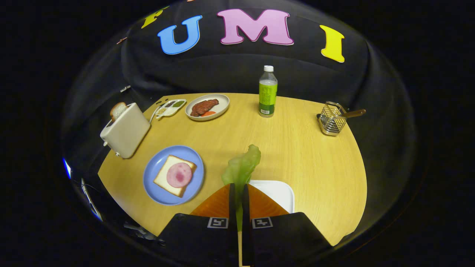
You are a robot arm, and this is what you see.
Question: how wide the green-labelled bottle near [267, 92] is? I need it in m. Number only.
Answer: 0.061

Question: Guess how far the small divided condiment dish near [172, 108] is from the lens. I need it in m. Number only.
Answer: 0.549

Question: Estimate, in the real 3D scene, the distance from the green-labelled bottle near [267, 92] to the wooden table near [304, 155]. I need it in m. Number only.
Answer: 0.254

